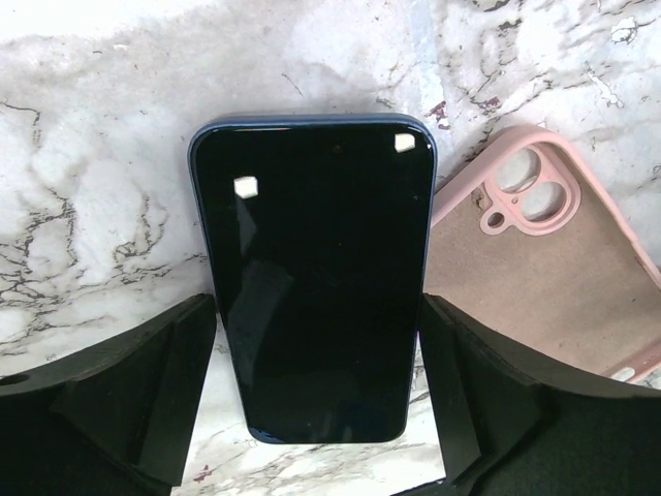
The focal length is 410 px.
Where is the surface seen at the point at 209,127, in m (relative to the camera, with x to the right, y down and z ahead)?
(-0.034, -0.035, 0.111)

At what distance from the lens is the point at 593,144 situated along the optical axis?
0.468 feet

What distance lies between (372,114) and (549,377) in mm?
83

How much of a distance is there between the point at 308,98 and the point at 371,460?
0.19 m

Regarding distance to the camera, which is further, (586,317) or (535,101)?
(586,317)

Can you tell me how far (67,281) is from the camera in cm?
13.9

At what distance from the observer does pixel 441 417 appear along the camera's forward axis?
12.1cm

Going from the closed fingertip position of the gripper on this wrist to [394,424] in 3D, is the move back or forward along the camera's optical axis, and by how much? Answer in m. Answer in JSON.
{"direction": "forward", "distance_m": 0.028}

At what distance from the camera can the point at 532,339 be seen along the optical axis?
18.9cm

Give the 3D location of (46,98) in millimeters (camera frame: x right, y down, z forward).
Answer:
(-79, -43, 110)

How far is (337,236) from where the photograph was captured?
0.421 ft

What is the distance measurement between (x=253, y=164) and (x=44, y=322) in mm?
101

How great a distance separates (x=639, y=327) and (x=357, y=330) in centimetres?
15.0

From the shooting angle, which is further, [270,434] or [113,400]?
[270,434]

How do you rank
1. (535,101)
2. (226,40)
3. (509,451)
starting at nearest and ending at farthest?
(509,451)
(226,40)
(535,101)

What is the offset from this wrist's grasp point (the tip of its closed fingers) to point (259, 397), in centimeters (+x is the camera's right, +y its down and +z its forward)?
(-2.4, 4.1, 1.7)

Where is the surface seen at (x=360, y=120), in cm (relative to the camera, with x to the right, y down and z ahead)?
(0.7, -3.7, 11.2)

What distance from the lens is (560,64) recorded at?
0.13 m

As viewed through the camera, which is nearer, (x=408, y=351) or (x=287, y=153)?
(x=287, y=153)

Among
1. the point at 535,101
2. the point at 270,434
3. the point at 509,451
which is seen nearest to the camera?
the point at 509,451

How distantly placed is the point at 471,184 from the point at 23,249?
152 mm

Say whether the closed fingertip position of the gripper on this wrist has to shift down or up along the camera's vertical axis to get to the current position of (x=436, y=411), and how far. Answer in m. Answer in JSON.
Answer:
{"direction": "down", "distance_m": 0.031}

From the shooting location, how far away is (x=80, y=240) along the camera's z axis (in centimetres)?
13.2

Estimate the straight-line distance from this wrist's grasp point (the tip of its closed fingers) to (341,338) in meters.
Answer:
0.02

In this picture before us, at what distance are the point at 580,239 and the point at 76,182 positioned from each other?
18.4cm

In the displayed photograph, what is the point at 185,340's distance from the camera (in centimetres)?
11.9

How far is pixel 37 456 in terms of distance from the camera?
0.06 meters
